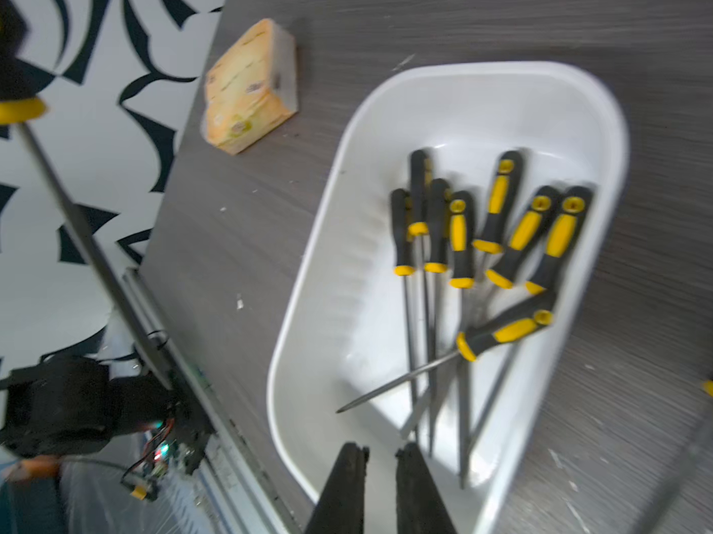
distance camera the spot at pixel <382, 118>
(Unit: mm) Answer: 225 mm
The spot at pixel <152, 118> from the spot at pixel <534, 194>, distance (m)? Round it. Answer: 0.65 m
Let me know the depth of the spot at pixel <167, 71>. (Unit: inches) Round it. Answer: 24 in
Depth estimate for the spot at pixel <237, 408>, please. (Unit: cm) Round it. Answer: 39 cm
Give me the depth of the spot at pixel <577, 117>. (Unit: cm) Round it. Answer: 15 cm
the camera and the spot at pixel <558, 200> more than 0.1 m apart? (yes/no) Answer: yes
